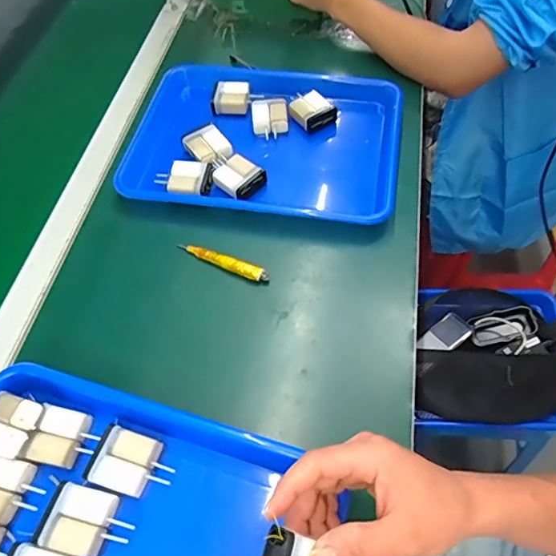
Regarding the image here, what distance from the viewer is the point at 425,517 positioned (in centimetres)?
28.2

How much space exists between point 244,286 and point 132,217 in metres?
0.170

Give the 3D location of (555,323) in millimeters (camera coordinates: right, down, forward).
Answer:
(479, 78, 779)

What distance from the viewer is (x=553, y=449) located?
106.0 cm

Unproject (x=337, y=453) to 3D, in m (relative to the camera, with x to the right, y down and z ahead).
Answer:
(0.039, 0.114, 0.298)

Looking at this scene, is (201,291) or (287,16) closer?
(201,291)

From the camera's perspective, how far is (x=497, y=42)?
1.907 ft

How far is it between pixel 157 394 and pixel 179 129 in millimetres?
358

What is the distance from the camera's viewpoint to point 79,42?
2.683ft

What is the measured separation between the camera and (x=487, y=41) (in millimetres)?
602

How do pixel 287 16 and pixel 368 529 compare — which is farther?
pixel 287 16

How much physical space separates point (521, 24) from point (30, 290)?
2.108ft

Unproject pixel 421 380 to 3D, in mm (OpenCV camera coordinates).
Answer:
(227, 162, 723)

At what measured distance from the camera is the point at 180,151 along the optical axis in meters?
0.614

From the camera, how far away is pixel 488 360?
721 millimetres

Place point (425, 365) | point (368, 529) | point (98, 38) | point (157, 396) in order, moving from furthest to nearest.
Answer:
point (98, 38), point (425, 365), point (157, 396), point (368, 529)

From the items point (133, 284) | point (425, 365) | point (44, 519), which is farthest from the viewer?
point (425, 365)

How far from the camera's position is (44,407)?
1.330 ft

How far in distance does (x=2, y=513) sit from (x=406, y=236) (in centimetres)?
46.4

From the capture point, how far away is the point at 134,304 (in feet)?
1.714

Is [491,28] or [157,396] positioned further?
[491,28]

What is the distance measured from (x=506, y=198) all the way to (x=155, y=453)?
0.748 m

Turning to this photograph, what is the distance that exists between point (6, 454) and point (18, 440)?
0.042ft
